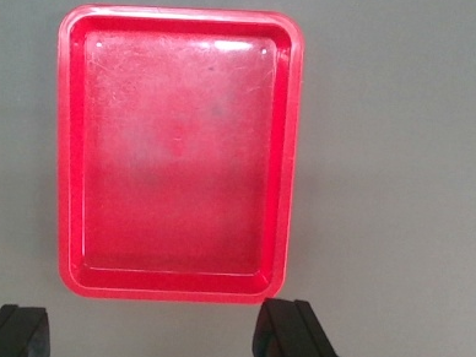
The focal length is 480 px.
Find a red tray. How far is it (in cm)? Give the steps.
Location: (178, 101)
Edges: (170, 300), (182, 9)
Size in pixels = √((182 − 170)² + (300 − 9)²) = 291 px
True size ≈ 33.1 cm
Depth = focal length × true size / size in pixels = 480 × 33.1 / 291 = 54.6 cm
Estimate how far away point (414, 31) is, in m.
0.53
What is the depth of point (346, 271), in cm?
58.2
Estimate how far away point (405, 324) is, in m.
0.59
